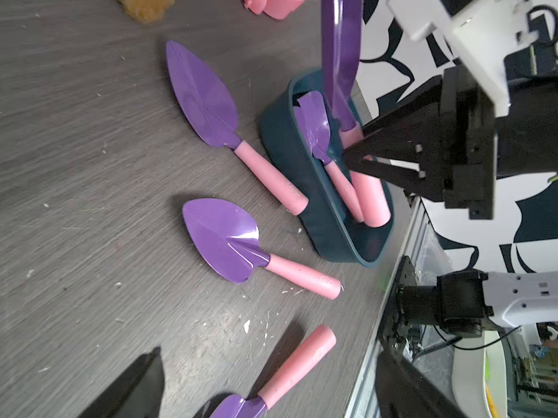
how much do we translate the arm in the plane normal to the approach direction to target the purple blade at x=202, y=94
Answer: 63 millimetres to the left, then 56 millimetres up
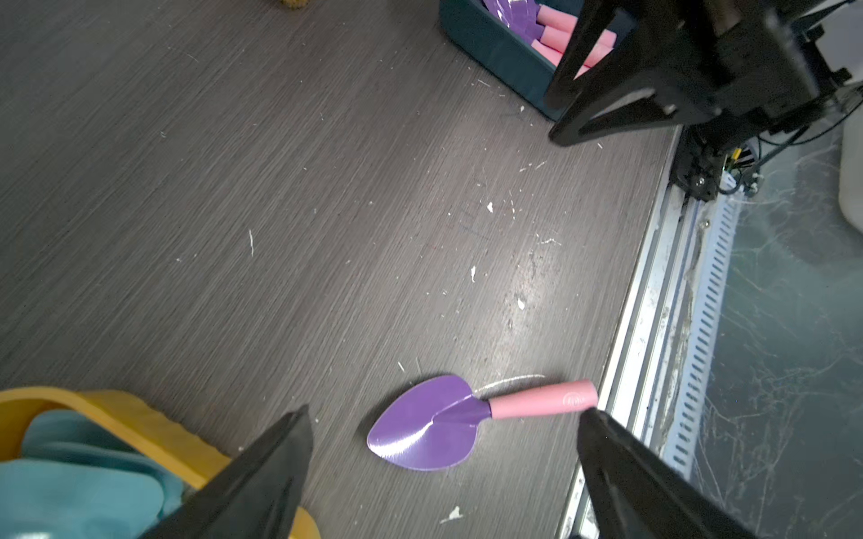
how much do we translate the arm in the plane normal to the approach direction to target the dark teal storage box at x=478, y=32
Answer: 44 millimetres to the right, then 148 millimetres up
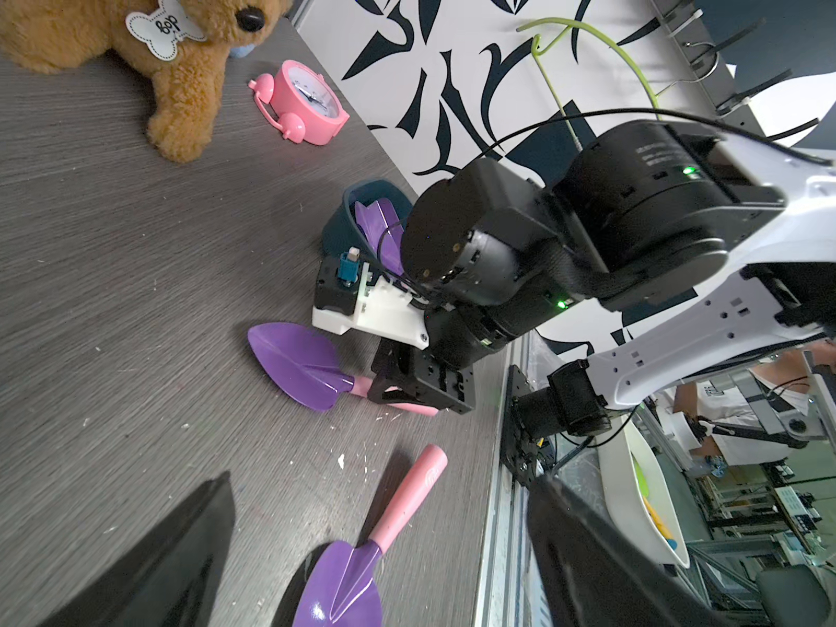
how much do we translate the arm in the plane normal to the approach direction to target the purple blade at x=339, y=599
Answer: 25 millimetres to the left, then 200 millimetres down
